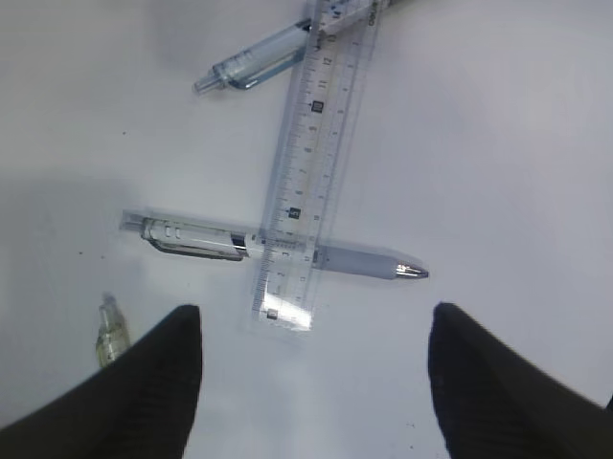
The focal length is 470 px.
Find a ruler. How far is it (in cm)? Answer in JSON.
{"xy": [327, 95], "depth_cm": 21.3}
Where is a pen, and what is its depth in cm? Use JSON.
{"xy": [170, 236], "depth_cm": 22.3}
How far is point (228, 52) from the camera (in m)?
0.221
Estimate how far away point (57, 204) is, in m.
0.233
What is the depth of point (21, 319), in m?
0.241
